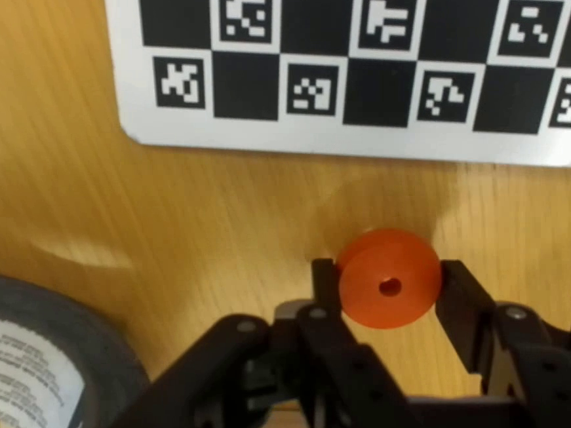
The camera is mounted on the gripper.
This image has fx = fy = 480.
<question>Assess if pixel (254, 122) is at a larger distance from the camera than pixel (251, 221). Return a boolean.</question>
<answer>false</answer>
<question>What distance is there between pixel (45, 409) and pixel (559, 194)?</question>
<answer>roughly 0.203 metres</answer>
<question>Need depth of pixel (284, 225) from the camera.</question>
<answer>roughly 0.177 metres</answer>
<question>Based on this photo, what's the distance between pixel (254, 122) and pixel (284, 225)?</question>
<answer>roughly 0.043 metres</answer>
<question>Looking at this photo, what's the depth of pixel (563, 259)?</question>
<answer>roughly 0.183 metres</answer>
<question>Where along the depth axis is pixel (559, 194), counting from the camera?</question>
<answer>roughly 0.172 metres</answer>
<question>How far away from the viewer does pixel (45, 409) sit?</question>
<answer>roughly 0.177 metres</answer>
